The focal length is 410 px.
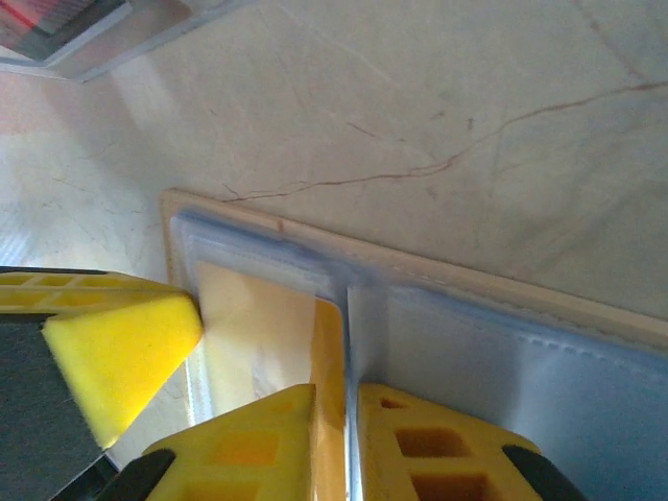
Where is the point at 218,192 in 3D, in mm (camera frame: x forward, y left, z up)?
(115, 31, 17)

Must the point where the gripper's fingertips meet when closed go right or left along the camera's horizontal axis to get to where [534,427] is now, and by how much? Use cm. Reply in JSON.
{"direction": "right", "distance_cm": 3.4}

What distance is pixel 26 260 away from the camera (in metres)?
0.32

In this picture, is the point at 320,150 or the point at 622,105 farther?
the point at 320,150

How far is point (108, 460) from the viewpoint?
37.1cm

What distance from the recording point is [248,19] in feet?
0.28

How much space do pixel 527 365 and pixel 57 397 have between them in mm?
99

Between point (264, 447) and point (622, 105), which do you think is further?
point (264, 447)

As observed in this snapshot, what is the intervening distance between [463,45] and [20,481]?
126 millimetres

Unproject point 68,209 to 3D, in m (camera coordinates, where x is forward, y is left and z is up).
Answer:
(0.207, 0.133, 0.022)

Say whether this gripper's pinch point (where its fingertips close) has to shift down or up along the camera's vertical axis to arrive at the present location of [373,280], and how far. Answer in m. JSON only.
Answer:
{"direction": "up", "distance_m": 0.029}

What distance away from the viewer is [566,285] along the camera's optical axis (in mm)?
62

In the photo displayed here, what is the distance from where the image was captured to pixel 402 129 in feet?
0.23

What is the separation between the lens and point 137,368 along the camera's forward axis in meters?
0.11

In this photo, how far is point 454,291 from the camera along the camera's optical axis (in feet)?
0.24

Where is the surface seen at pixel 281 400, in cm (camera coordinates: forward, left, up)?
(8.2, 1.0, -3.0)

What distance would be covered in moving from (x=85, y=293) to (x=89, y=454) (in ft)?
0.13

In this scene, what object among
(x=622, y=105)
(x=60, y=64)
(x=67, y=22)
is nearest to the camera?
(x=622, y=105)

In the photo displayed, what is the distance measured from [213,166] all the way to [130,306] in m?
0.04

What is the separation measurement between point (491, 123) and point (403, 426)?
0.05 m

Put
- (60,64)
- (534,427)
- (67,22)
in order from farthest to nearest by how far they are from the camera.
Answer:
1. (60,64)
2. (67,22)
3. (534,427)

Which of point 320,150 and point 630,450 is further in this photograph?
point 320,150

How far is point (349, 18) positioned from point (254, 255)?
0.196 ft

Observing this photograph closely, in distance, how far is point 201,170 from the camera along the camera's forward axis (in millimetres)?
117

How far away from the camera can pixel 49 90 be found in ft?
0.57

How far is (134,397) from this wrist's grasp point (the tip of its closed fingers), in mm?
53

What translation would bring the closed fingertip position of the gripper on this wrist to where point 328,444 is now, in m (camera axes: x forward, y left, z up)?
(0.012, 0.002, -0.014)
